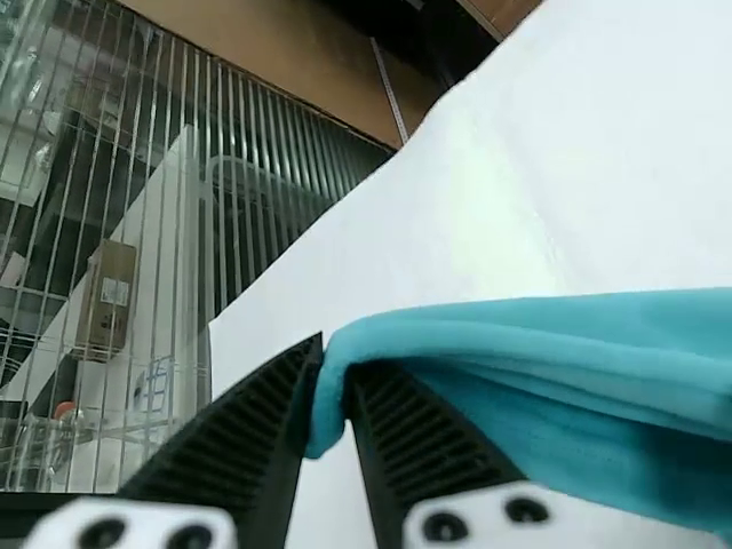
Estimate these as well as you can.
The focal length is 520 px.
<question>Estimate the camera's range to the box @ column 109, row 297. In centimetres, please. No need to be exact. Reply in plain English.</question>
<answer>The range from the camera to the box @ column 109, row 297 is 77 cm.</answer>
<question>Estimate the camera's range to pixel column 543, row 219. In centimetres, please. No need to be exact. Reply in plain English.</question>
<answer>The range from the camera to pixel column 543, row 219 is 33 cm.</answer>
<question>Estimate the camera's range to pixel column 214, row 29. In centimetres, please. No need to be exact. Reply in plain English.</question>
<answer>The range from the camera to pixel column 214, row 29 is 110 cm.</answer>
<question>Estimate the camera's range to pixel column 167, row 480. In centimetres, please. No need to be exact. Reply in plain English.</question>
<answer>The range from the camera to pixel column 167, row 480 is 8 cm.</answer>
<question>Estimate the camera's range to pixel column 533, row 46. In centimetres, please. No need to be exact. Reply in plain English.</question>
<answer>The range from the camera to pixel column 533, row 46 is 39 cm.</answer>
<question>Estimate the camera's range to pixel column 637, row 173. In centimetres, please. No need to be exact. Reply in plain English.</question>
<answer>The range from the camera to pixel column 637, row 173 is 29 cm.</answer>
